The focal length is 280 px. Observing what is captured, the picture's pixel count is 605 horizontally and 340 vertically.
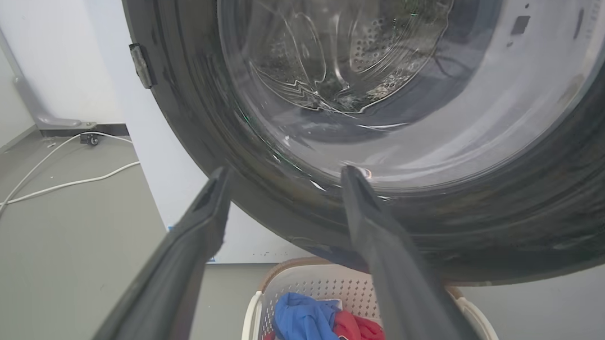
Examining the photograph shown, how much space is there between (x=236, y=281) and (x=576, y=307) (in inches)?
26.72

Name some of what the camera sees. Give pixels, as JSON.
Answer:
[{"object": "white cable", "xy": [9, 201]}]

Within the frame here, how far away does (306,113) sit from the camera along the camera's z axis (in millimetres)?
403

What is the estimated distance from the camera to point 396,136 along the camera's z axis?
41.1 cm

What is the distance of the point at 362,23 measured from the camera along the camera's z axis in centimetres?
34.0

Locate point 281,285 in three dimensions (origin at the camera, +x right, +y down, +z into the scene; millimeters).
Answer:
(-33, 180, 434)

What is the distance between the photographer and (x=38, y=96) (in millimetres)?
902

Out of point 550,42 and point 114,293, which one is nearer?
point 550,42

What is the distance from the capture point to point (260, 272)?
0.580 m

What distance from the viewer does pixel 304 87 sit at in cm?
38.7

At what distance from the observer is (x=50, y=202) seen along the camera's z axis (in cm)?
73.9

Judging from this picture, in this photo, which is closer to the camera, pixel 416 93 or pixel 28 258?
pixel 416 93

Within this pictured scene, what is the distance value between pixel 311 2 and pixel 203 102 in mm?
178

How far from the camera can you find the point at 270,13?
12.58 inches

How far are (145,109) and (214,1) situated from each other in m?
0.164

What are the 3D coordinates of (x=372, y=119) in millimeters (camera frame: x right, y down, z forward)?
(103, -74, 410)

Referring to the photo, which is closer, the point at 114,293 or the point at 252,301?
the point at 252,301

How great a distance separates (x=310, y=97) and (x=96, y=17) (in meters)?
0.271
